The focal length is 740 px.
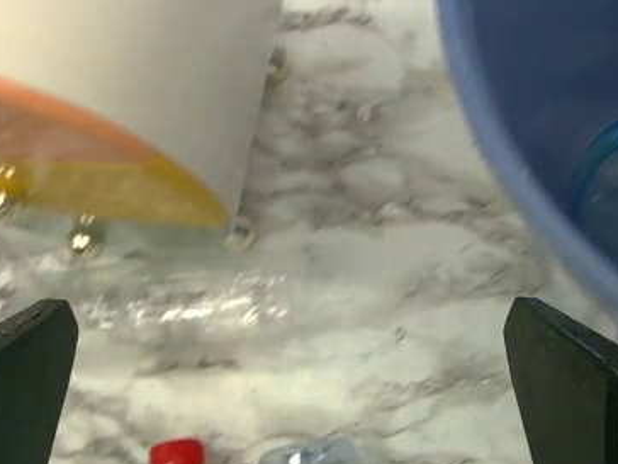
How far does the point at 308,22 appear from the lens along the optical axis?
53.3cm

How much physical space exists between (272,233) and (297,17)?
166 millimetres

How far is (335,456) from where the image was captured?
1.414ft

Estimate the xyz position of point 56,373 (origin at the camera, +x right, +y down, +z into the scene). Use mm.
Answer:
(-48, 27, 142)

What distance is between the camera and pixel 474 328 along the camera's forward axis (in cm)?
43.1

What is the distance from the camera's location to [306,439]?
44.1 centimetres

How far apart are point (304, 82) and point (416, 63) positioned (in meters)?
0.079

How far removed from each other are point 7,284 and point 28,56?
0.300 m

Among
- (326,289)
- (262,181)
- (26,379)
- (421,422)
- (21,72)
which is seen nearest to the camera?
(26,379)

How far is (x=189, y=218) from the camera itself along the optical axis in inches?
15.41

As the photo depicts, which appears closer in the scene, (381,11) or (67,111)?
(67,111)

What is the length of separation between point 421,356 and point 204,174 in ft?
0.571

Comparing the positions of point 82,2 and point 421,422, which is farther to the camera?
point 421,422

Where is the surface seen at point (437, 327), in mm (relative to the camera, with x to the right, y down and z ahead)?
(76, 56, 438)

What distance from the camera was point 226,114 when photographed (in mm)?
378

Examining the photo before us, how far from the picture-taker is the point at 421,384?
16.94 inches

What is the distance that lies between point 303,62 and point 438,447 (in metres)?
0.276

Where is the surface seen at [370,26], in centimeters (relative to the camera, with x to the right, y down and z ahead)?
(4.4, -14.5, 51.6)

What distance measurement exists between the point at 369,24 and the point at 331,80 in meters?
0.049

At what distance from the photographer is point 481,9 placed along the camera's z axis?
0.201 meters

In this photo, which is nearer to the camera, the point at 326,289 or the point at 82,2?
the point at 82,2

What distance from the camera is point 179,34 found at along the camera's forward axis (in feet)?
1.100

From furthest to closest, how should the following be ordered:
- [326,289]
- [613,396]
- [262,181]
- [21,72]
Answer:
[262,181], [326,289], [21,72], [613,396]
